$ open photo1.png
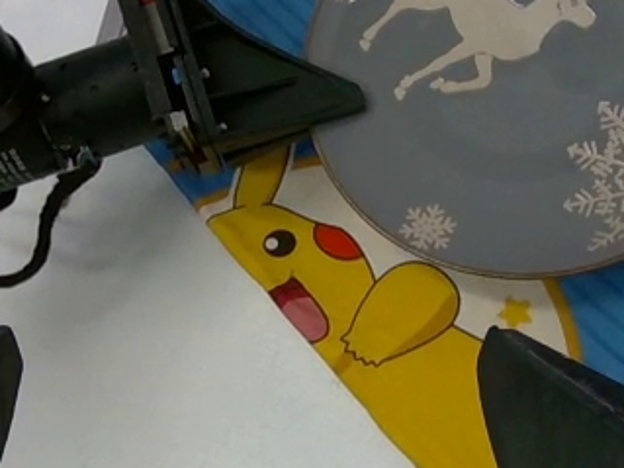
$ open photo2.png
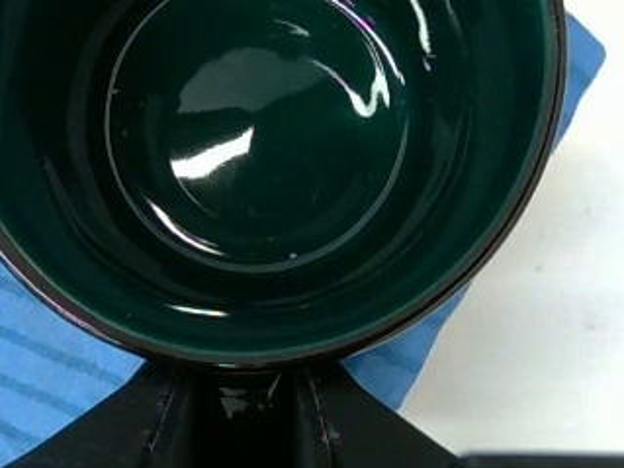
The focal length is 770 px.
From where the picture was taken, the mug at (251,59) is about 14.6 cm away.
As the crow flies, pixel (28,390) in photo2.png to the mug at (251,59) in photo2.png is 10.2 cm.
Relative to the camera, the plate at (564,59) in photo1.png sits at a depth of 37.7 cm.
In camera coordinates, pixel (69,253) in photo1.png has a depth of 50.3 cm.
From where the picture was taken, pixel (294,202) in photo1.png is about 44.8 cm away.
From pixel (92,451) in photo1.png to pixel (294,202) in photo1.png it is 19.5 cm.
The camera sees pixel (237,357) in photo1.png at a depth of 44.1 cm.
